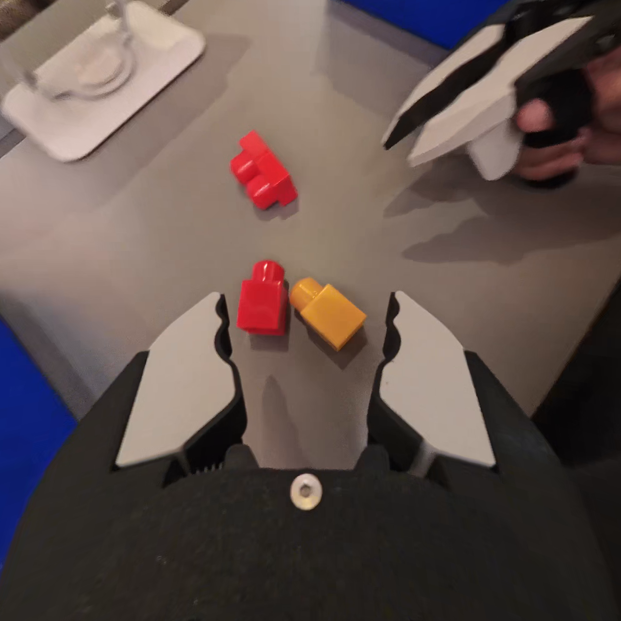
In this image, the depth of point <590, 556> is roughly 1.7 in.
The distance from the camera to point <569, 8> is 5.3 in.
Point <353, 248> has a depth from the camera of 9.3 in.
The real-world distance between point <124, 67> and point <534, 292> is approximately 19.6 in.
